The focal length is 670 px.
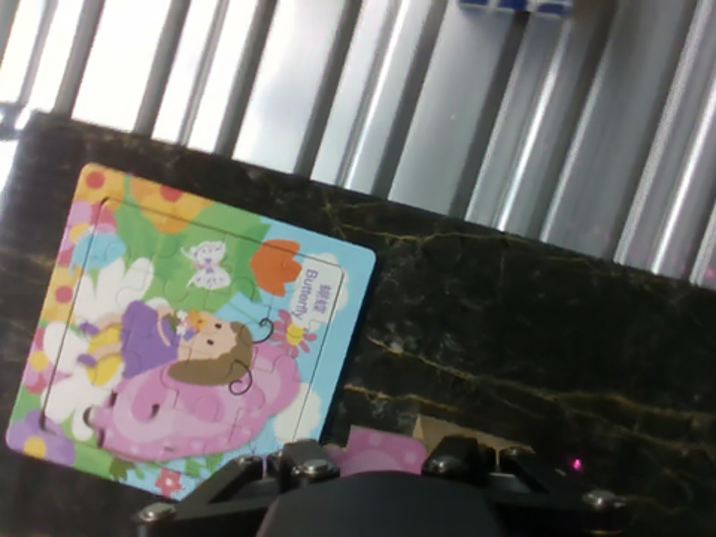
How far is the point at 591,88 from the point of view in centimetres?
33.2

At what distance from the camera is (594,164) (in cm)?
33.4

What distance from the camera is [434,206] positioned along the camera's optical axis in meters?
0.34

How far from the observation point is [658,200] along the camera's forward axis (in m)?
0.33

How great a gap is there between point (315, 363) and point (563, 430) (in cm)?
13.1

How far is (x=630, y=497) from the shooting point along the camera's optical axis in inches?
13.44

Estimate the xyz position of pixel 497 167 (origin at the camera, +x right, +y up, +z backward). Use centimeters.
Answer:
(7.0, 5.1, -33.5)

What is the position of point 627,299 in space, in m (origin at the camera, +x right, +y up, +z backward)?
(0.136, -0.015, -0.335)

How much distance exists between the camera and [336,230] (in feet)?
1.11

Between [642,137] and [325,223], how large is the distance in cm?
16.5

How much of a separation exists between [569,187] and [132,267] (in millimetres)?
221

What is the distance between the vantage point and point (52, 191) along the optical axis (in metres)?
0.34

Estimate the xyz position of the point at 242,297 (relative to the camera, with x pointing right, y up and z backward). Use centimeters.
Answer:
(-5.7, -1.4, -33.7)

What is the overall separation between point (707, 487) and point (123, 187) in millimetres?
331

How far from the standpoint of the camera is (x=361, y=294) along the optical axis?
33.6cm

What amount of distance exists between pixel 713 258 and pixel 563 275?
7.7cm

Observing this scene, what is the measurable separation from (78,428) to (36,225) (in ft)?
0.34

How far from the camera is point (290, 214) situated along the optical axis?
33.9 centimetres
